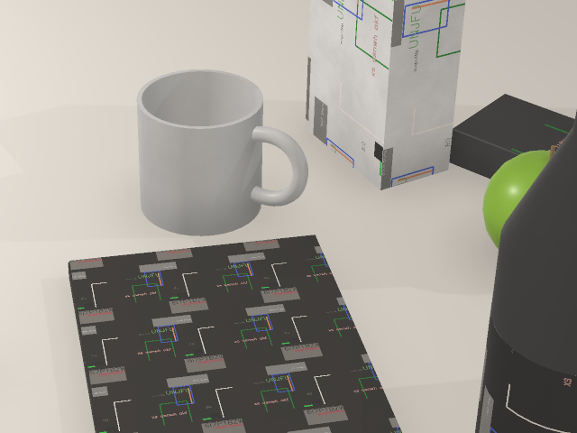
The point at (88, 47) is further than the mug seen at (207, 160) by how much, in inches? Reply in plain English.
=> The depth of the point at (88, 47) exceeds that of the mug seen at (207, 160) by 10 inches.
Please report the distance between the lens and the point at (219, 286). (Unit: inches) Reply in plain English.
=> The point at (219, 286) is at a depth of 33 inches.
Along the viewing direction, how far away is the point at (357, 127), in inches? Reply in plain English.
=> From the lens, the point at (357, 127) is about 37 inches away.
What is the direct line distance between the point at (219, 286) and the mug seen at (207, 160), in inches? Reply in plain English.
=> The distance separating the point at (219, 286) and the mug seen at (207, 160) is roughly 3 inches.
